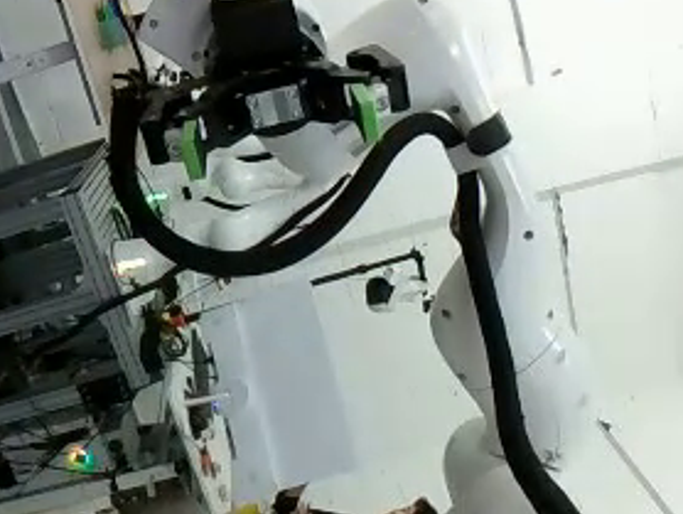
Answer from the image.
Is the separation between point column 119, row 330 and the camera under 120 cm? no
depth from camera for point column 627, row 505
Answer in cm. around 348.9 cm
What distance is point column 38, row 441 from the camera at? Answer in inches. around 98.1 in
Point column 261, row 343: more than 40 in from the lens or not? yes
